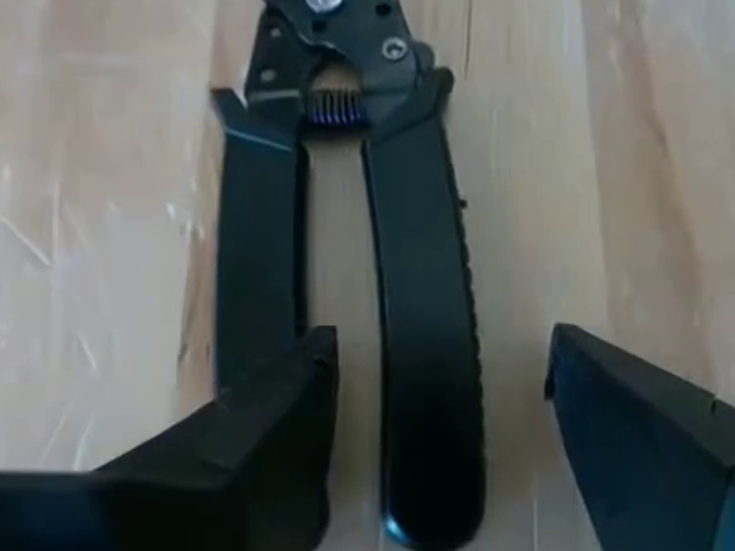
[INFO] the pliers seen at (426, 282) sideways distance from gripper: left: 5 mm
[INFO] Image-frame vertical shift to point the jaws at the pliers seen at (426, 282): up
[INFO] axial distance tip to the pliers seen at (426, 282): 8 mm
